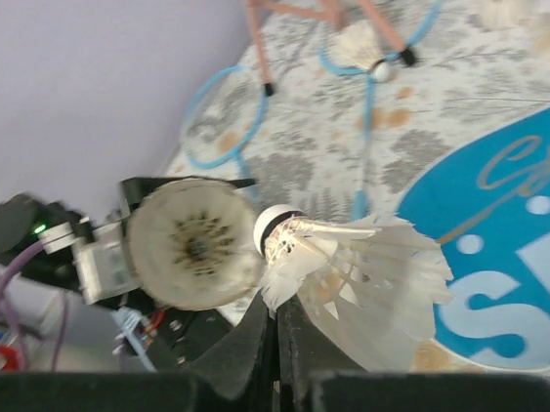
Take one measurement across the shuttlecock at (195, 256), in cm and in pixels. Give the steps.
Physical span ~ 6.6 cm
Edge pixels: (185, 180), (202, 309)
Span in the image = sqrt((202 - 185)**2 + (309 - 180)**2) = 130 px
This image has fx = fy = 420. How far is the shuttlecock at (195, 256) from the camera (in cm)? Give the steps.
Distance from the camera = focal length * physical span / span in the image = 420 * 6.6 / 130 = 21.3 cm
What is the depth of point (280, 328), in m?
0.10
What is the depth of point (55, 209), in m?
0.38
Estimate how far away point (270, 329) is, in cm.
10.1
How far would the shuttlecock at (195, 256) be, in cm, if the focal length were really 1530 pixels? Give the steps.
Distance from the camera = focal length * physical span / span in the image = 1530 * 6.6 / 130 = 77.7 cm
